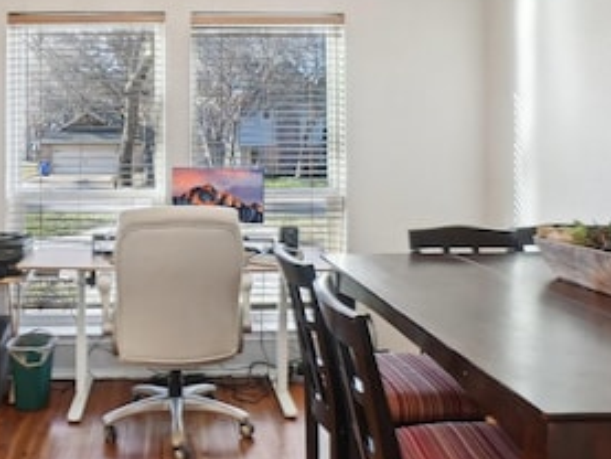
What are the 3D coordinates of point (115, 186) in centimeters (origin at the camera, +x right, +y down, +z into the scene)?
(-109, -25, 346)

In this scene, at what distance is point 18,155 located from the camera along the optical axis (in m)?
3.34

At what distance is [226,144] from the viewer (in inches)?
139

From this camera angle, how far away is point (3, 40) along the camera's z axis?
3185 mm

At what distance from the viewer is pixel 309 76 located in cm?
361

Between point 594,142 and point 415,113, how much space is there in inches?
40.6

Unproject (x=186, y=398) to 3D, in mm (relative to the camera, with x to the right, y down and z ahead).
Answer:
(-566, 766, 2937)

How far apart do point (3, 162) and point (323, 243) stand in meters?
1.90

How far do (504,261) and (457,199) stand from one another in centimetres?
163

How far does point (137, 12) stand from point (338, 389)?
2.57 meters

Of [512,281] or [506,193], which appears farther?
[506,193]

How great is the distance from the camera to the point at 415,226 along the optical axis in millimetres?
3836

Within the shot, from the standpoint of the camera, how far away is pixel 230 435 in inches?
115

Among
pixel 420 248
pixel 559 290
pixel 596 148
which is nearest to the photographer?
pixel 559 290

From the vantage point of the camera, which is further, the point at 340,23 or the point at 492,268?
the point at 340,23

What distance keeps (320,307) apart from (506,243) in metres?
1.27

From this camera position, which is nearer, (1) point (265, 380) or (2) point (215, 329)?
(2) point (215, 329)

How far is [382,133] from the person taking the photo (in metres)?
3.70

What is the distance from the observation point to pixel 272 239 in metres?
3.41

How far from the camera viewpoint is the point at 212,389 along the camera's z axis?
3116mm

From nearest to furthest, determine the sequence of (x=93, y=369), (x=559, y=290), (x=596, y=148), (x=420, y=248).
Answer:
(x=559, y=290), (x=420, y=248), (x=596, y=148), (x=93, y=369)

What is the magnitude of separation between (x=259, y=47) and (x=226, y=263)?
1.48 m

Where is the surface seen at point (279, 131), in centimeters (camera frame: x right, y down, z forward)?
(-17, -57, 360)
